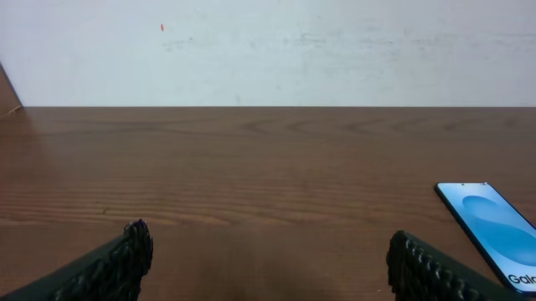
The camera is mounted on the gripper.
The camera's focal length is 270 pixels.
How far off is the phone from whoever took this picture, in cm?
29.6 cm or so.
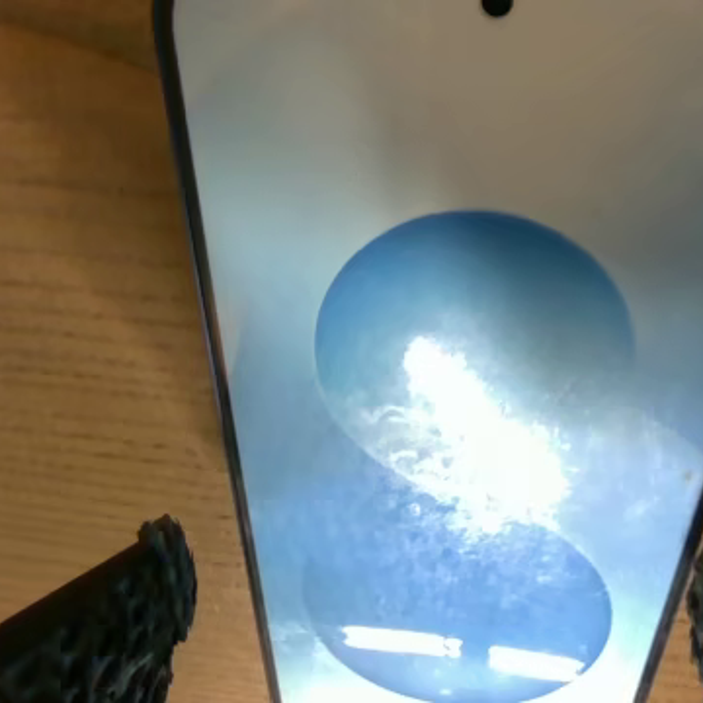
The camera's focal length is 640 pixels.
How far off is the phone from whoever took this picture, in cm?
7.5 cm or so.
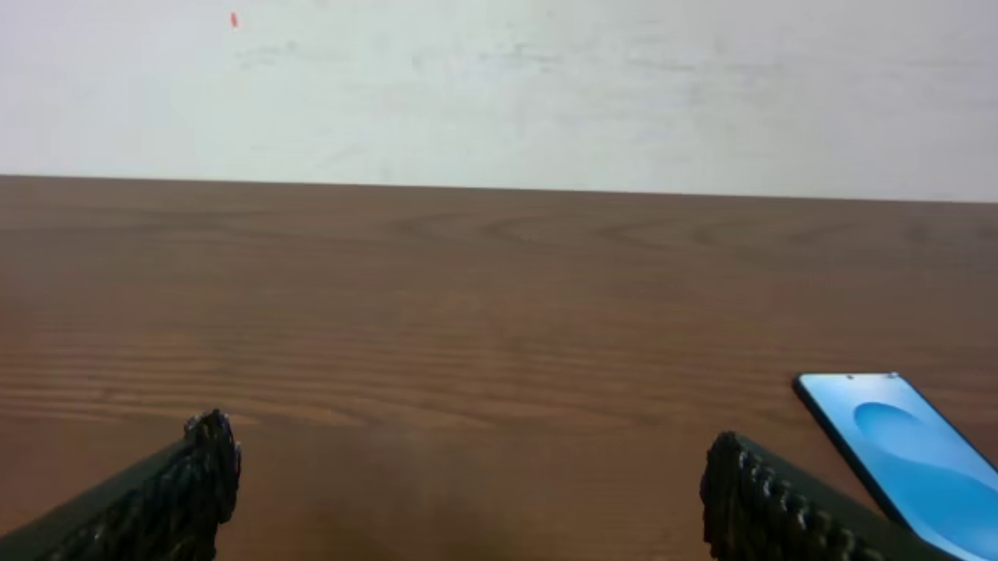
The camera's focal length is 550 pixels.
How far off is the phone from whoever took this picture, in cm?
28.5 cm or so.
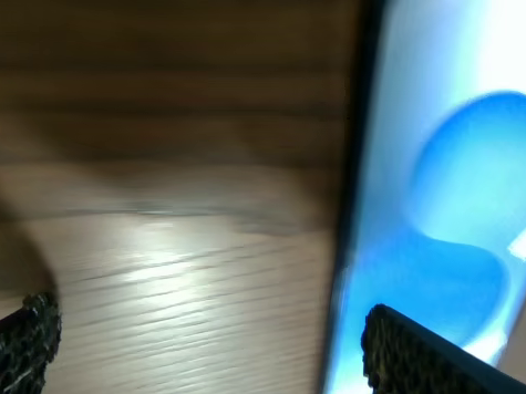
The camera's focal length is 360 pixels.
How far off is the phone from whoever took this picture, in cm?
10.4 cm or so.
